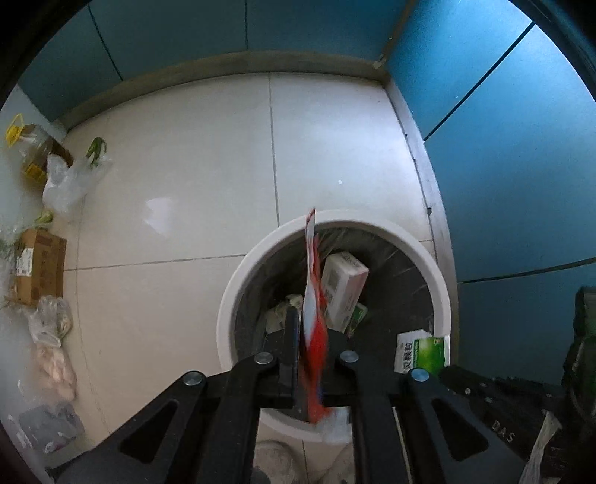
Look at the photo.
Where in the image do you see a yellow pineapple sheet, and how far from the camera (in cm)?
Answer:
I can't spot any yellow pineapple sheet.
What is the distance between the camera and the spot at (346,139)? Roughly is fine.
Answer:
approx. 52 centimeters
If you measured straight from the pale tiled floor at (178,178) to the spot at (430,91) with a ruler, what would you get? Roughly is fine.
Answer:
approx. 62 centimeters
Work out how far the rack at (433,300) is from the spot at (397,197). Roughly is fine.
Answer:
I don't see a rack.
Taking depth into account, what's the distance between the spot at (331,378) and the round white trash bin at (238,282)? Roughly is fine.
Answer:
approx. 14 centimeters
